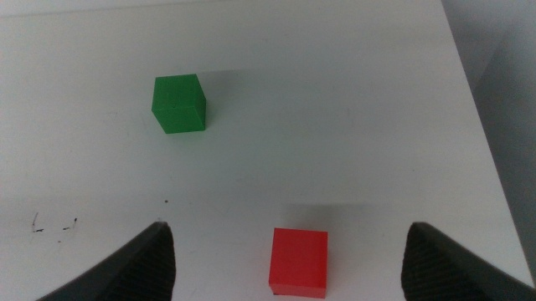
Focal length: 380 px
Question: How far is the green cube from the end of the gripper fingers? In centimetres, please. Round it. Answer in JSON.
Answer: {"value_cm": 34}

